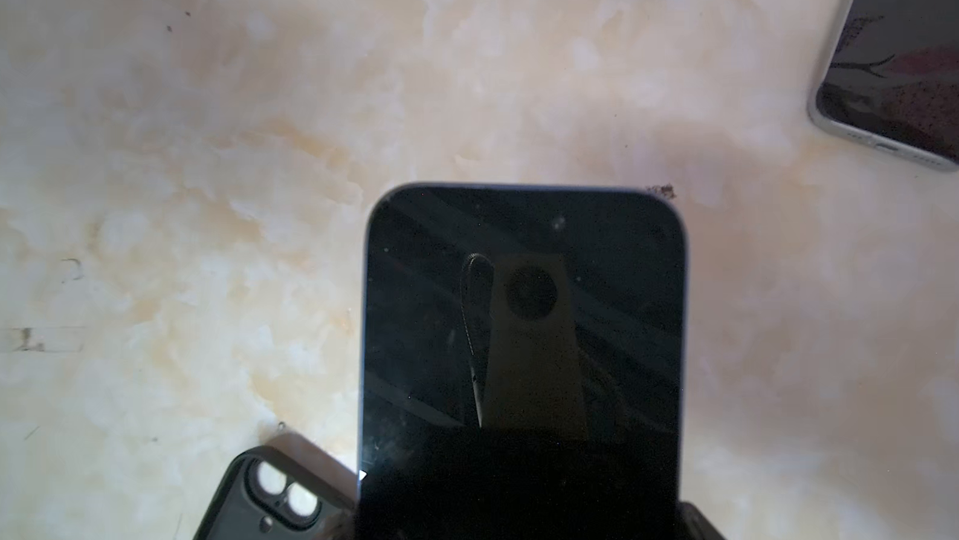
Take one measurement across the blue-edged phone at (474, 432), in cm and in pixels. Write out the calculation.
Actual size ≈ 6.9 cm
Endpoints: (361, 429), (679, 439)
Size in the image = √((679 − 361)² + (439 − 429)²) = 318 px
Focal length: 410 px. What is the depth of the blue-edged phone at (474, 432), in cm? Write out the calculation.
Distance from the camera = focal length × actual size ÷ size in the image = 410 × 6.9 ÷ 318 = 8.9 cm
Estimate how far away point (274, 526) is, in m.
0.186
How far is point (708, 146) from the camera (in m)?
0.185
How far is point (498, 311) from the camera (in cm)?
8.8
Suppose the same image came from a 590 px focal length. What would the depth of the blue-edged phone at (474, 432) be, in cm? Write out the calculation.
Distance from the camera = focal length × actual size ÷ size in the image = 590 × 6.9 ÷ 318 = 12.8 cm
